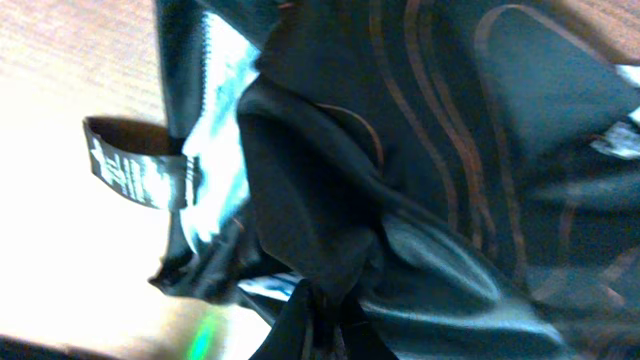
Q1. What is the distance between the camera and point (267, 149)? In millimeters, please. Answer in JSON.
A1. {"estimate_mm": 128}

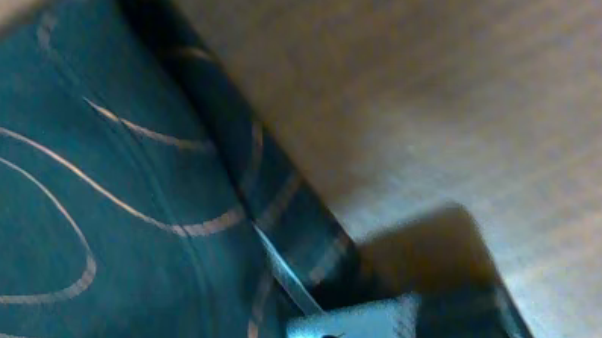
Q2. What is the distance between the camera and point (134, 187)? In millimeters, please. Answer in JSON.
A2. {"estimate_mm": 109}

